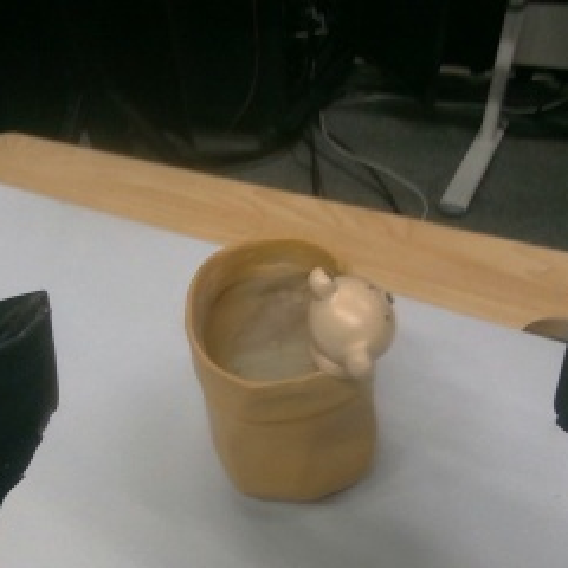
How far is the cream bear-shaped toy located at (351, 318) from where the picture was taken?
approx. 0.154 m

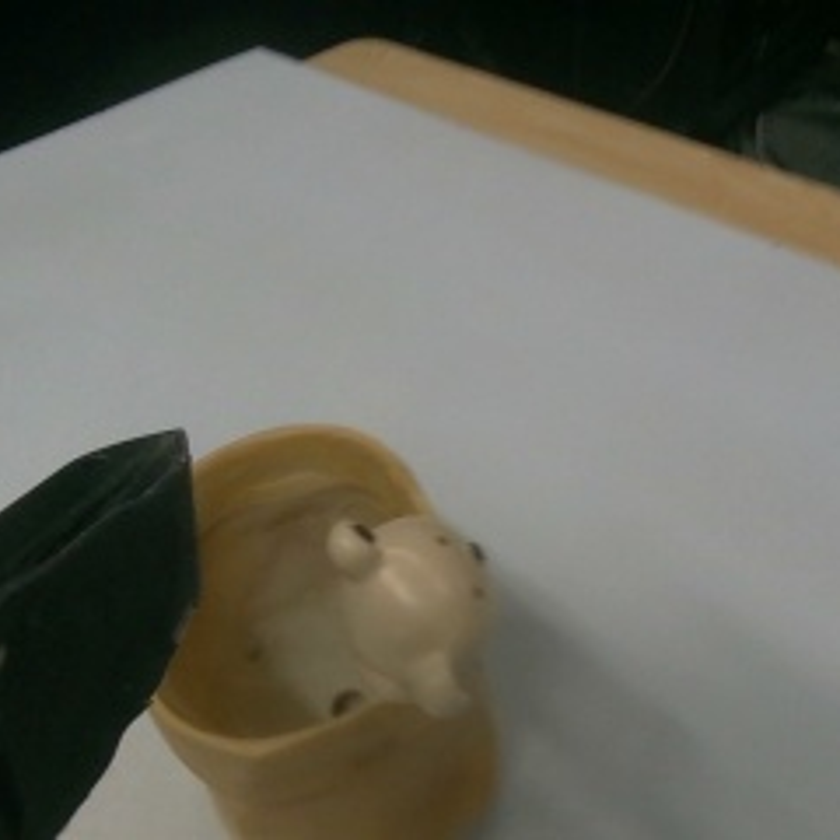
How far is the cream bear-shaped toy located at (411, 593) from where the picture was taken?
approx. 0.123 m

